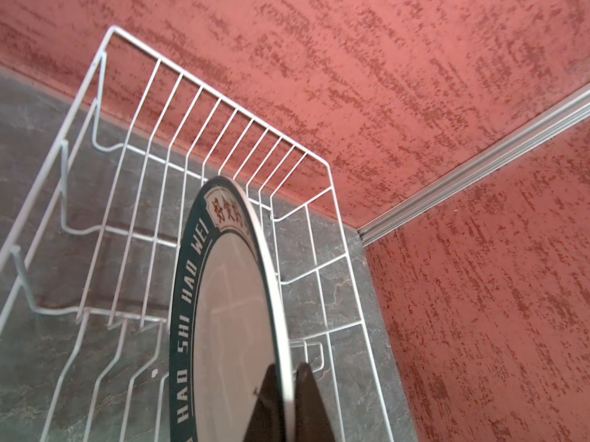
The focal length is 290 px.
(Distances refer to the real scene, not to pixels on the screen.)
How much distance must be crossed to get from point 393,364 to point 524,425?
199mm

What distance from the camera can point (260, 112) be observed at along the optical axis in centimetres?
42.6

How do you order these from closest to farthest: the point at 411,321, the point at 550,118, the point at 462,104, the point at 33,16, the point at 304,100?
1. the point at 33,16
2. the point at 304,100
3. the point at 462,104
4. the point at 550,118
5. the point at 411,321

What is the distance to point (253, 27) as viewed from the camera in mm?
332

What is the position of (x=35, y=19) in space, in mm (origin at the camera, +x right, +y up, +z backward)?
(-276, 199, -295)

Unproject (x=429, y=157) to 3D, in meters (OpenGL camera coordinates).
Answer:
(0.262, 0.116, -0.575)

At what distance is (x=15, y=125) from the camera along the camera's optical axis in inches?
11.39

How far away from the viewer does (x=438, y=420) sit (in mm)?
556

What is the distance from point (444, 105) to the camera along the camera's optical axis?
47.5 cm

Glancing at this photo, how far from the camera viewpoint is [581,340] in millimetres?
450

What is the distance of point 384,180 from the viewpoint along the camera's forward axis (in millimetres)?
611

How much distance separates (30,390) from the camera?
212 mm

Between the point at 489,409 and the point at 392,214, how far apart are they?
1.260 feet

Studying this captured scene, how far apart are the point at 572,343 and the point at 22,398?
0.670 meters

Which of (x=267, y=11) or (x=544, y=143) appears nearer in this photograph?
(x=267, y=11)

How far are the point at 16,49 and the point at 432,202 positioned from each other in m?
0.724

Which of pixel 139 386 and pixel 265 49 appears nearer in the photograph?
pixel 139 386

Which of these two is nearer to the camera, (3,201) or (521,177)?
(3,201)

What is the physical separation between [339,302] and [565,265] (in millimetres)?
366

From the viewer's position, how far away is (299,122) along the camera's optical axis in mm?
452

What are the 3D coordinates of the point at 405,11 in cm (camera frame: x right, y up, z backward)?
(13.0, 23.2, -34.7)

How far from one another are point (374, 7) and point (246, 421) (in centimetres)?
39.3

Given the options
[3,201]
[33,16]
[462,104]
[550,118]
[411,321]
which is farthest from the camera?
[411,321]
